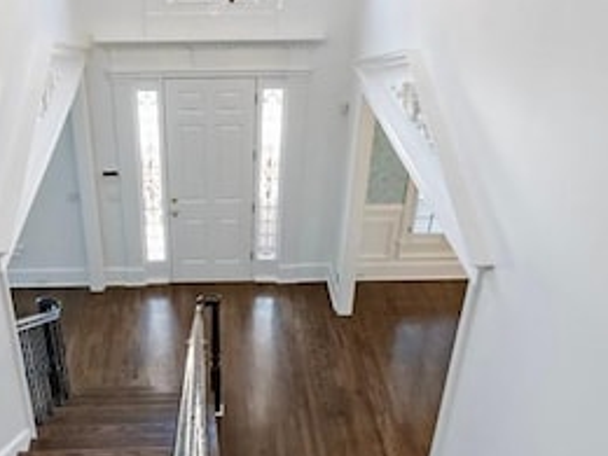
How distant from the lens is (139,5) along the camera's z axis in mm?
5018

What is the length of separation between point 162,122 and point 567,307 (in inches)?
161

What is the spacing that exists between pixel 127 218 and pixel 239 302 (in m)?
1.29

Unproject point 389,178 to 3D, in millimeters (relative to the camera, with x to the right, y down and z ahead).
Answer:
(732, -468, 6174)

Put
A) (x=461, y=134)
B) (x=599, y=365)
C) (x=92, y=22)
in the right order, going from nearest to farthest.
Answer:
(x=599, y=365) < (x=461, y=134) < (x=92, y=22)

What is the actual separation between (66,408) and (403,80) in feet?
9.78

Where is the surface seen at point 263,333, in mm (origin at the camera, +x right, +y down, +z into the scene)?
(-386, 880, 5763)

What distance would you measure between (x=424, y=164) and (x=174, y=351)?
9.52ft

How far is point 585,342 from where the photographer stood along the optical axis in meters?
2.11

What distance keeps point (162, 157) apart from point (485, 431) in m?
3.74

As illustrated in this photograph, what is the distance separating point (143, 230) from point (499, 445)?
404 cm

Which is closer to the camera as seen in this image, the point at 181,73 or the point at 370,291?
the point at 181,73

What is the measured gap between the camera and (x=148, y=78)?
5346mm

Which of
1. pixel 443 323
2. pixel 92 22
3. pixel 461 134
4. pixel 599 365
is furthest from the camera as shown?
pixel 443 323

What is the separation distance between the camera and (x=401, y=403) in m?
5.17

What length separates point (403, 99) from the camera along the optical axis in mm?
3975

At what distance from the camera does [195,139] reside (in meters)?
5.68

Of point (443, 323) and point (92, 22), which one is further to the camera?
point (443, 323)

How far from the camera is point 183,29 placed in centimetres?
516

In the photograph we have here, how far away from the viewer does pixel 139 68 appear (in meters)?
5.28

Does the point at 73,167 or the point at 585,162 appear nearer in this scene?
the point at 585,162

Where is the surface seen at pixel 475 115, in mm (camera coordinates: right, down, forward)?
(717, -495, 2960)

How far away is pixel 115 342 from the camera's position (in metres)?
5.54
